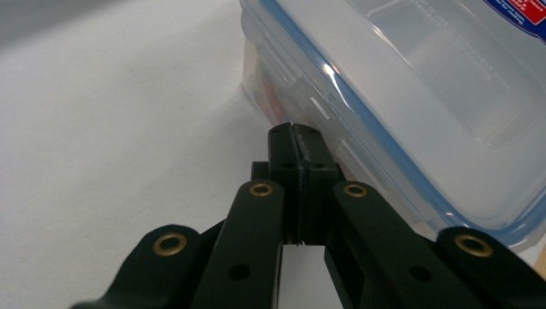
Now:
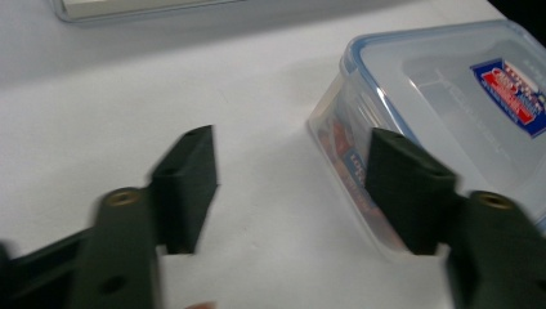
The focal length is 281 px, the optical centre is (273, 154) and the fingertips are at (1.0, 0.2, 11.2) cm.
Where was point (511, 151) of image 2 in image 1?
[515, 73]
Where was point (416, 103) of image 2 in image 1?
[365, 41]
